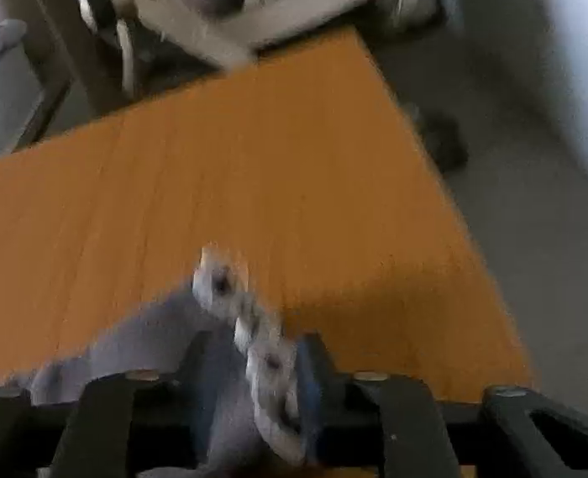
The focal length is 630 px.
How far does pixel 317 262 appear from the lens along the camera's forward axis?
0.858 feet

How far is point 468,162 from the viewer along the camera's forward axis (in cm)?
117.6

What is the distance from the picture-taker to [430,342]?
211mm

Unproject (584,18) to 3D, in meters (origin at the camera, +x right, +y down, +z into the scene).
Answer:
(0.438, -0.320, 0.824)

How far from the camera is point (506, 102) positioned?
128.0 centimetres

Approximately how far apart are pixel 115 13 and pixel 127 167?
1.474 feet

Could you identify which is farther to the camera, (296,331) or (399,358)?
(296,331)

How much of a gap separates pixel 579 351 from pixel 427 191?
650 mm

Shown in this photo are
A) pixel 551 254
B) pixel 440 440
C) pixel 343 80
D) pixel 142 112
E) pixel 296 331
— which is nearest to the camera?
pixel 440 440

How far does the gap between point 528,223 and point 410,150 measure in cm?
77.9

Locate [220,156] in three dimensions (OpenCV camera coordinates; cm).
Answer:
(-4.2, -4.7, 35.7)

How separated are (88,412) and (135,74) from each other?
850 millimetres

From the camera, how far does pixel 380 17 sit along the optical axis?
2.969 ft

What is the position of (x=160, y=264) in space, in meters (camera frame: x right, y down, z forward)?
(-0.063, 0.012, 0.293)

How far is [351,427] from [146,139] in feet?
1.14

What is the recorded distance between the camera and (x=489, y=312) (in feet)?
0.70

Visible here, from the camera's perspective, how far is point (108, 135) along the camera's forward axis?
1.417 feet

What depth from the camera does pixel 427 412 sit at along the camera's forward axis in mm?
86

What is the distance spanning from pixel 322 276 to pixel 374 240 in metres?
0.03

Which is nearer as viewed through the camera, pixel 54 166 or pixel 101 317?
pixel 101 317

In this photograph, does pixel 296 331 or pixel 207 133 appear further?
pixel 207 133

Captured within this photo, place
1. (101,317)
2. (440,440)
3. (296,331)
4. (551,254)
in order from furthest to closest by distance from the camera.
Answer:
(551,254)
(101,317)
(296,331)
(440,440)

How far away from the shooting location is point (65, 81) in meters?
1.30
